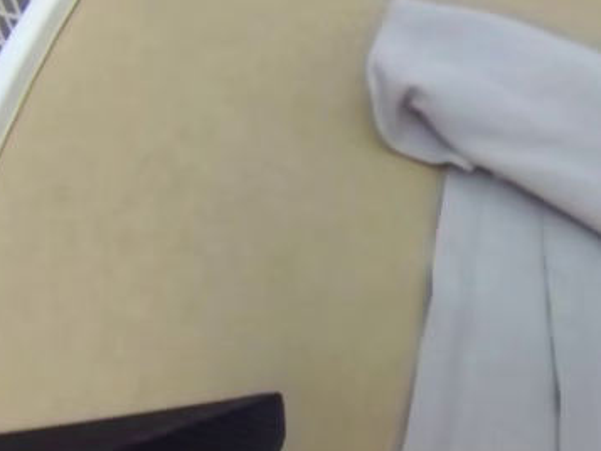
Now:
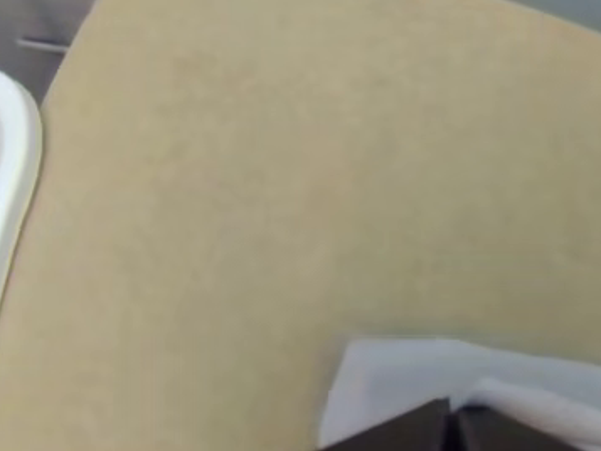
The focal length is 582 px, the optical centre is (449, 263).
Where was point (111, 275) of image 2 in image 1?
out of view
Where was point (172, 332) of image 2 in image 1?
[226, 31]
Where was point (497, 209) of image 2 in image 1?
out of view
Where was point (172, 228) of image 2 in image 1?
out of view
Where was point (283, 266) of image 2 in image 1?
out of view
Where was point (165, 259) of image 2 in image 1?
out of view
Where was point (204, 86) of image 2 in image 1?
out of view
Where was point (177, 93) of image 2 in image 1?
out of view
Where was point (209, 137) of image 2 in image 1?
out of view
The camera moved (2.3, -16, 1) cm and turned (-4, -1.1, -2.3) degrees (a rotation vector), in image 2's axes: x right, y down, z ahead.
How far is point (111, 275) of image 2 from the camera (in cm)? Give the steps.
In image 1: out of view, so can't triangulate
Estimated depth ≈ 22.7 cm
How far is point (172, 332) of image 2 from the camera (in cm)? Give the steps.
In image 1: (226, 31)
Lens distortion: too large to triangulate
Estimated depth ≈ 22.8 cm
